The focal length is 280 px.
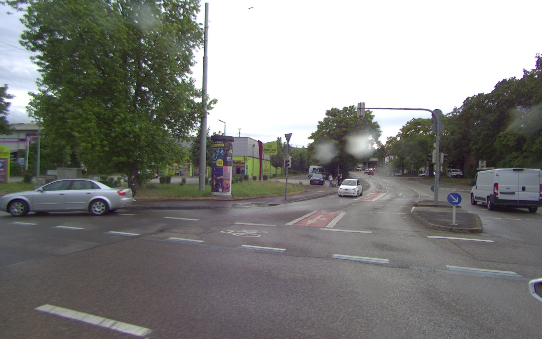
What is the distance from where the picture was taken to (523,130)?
29.2 meters

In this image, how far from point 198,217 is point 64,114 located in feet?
35.6

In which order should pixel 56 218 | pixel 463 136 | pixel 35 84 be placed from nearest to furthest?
pixel 56 218, pixel 35 84, pixel 463 136

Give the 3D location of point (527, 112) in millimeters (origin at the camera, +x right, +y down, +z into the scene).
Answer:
(26387, -5900, 28820)

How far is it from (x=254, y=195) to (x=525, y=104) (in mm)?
37081

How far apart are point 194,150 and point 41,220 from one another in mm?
23520

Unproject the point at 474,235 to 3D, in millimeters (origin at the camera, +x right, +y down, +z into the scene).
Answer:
(5361, 1640, 7382)

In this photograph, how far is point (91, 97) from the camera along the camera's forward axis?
14306 millimetres

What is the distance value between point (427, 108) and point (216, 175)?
46.2 ft

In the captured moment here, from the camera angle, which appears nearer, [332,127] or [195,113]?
[195,113]

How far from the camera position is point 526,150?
29.4 metres

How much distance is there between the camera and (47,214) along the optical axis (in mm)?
9417

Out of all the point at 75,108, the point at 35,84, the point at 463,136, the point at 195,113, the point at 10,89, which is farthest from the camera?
the point at 463,136

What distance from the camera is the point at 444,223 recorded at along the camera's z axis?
893cm

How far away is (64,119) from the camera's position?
1439cm

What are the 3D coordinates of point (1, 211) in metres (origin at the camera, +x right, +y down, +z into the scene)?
(-9.73, 1.36, 9.96)

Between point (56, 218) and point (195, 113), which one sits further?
point (195, 113)

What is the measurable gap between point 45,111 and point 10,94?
26422mm

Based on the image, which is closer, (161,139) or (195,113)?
(161,139)

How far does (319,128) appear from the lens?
5275cm

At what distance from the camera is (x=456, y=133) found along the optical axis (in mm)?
43776

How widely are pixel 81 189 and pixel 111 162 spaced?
6.23 meters

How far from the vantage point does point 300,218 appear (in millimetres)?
10027
